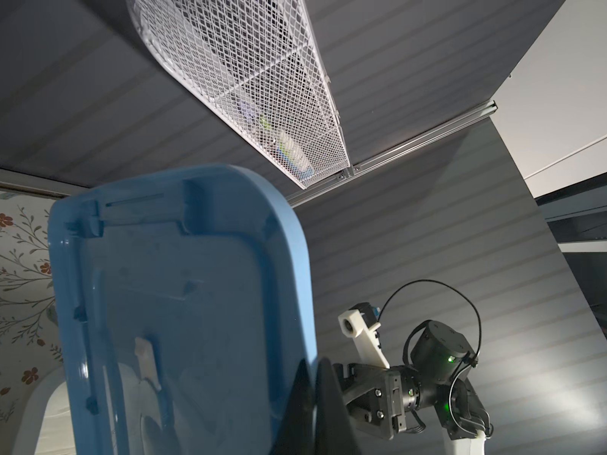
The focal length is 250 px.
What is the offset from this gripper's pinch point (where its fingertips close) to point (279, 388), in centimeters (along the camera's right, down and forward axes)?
(-1.3, 1.0, 1.0)

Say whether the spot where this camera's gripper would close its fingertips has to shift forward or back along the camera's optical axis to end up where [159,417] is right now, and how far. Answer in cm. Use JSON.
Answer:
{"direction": "forward", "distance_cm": 5.2}

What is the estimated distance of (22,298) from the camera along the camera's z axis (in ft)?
1.15

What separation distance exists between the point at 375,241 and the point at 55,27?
822 millimetres

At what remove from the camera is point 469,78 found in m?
0.62

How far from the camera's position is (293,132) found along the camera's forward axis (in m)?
0.44

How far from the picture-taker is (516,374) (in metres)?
0.73

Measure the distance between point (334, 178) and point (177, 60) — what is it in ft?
2.48

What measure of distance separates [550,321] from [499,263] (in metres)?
0.20

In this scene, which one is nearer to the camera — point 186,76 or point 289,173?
point 186,76

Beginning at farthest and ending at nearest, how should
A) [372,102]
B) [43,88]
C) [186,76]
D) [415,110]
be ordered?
[415,110] > [372,102] > [43,88] > [186,76]

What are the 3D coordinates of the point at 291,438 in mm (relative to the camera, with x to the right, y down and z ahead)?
(-3, 47, 61)

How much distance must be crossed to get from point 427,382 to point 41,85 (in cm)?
60.3

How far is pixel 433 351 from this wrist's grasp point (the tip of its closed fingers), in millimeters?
328

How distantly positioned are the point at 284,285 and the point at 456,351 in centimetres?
35.5

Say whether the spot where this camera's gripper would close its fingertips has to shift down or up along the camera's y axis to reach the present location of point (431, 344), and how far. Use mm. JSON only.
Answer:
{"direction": "down", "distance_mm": 101}

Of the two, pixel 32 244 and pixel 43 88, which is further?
pixel 32 244

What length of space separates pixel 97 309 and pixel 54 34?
27.8 centimetres

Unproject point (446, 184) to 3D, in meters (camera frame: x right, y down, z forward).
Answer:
(0.477, -0.133, 0.832)

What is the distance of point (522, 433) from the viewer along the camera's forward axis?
0.72 meters

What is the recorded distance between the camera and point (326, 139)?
480 mm

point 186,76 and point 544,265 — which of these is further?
point 544,265

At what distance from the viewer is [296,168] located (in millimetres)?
471

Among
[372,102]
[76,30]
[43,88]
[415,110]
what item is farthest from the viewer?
[415,110]

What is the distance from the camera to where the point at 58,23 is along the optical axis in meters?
0.26

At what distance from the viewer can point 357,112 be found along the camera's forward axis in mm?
585

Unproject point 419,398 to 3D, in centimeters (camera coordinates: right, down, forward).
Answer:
(16.7, 23.0, 36.1)
